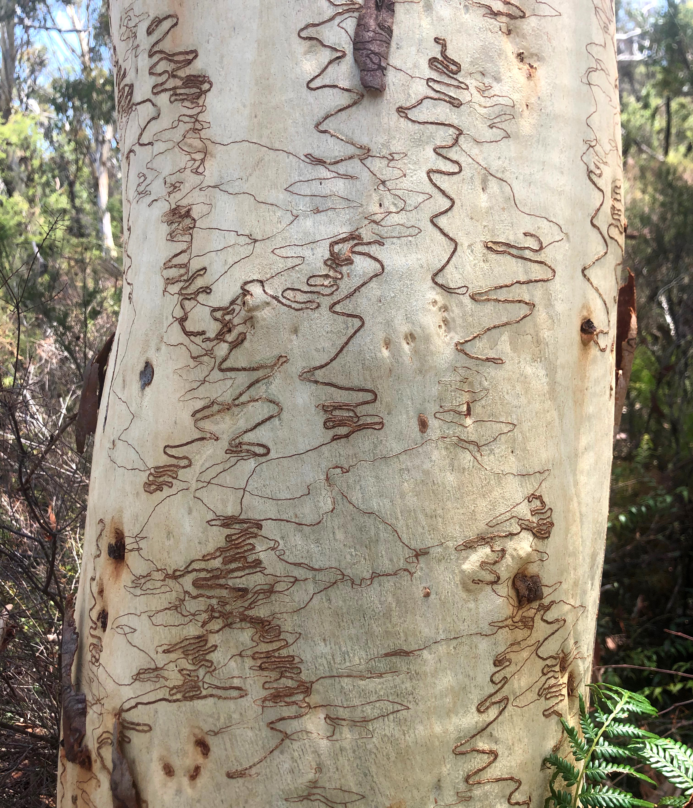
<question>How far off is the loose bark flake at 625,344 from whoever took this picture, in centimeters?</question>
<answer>roughly 65.1 cm</answer>
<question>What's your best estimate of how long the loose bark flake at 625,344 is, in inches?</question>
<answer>roughly 5.1 in</answer>
